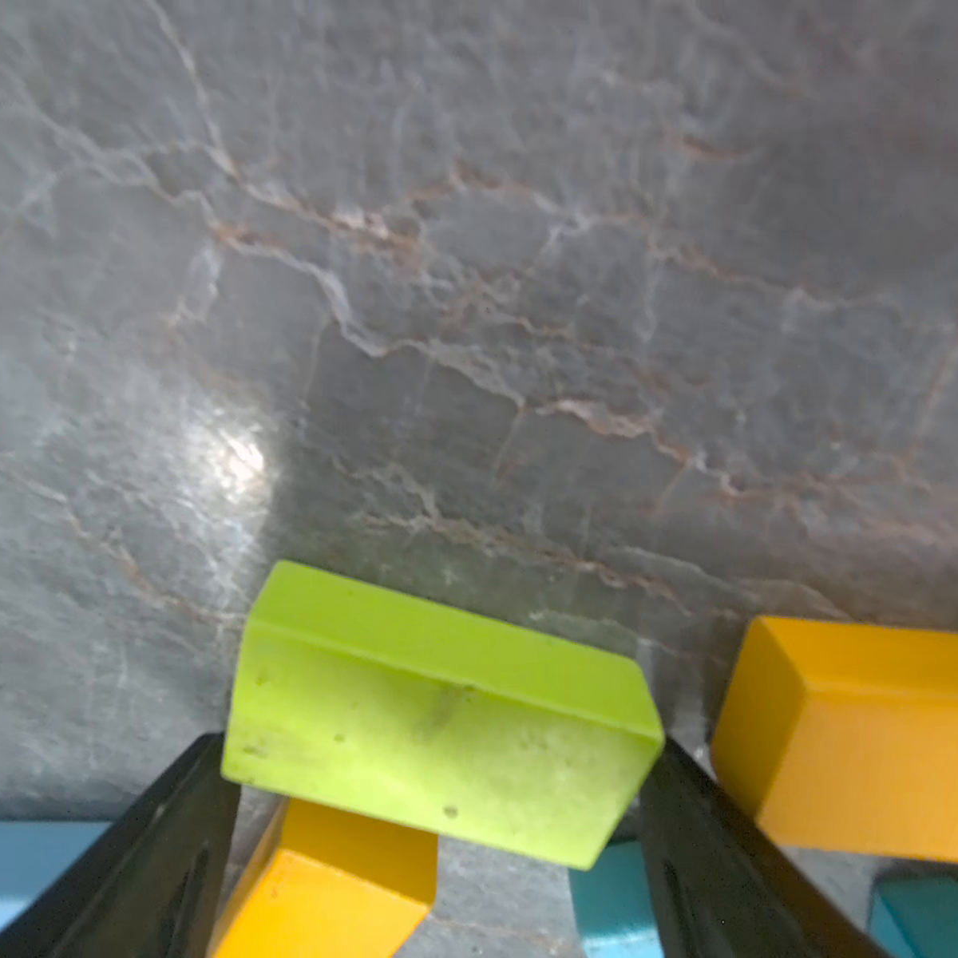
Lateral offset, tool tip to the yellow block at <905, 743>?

2.5 inches to the right.

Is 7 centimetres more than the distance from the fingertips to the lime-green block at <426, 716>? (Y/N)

Y.

